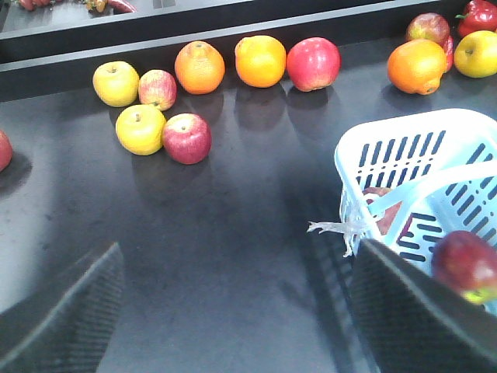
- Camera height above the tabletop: 48.9 centimeters
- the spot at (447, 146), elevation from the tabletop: 10.0 centimeters
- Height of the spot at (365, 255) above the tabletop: 38.5 centimeters
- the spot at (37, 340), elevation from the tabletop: 41.6 centimeters
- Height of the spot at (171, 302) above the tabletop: 0.0 centimeters
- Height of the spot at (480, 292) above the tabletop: 5.9 centimeters
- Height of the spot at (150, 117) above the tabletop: 6.1 centimeters
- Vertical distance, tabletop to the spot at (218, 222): 0.0 centimeters
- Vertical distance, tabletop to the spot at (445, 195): 2.4 centimeters
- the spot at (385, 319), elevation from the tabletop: 38.6 centimeters
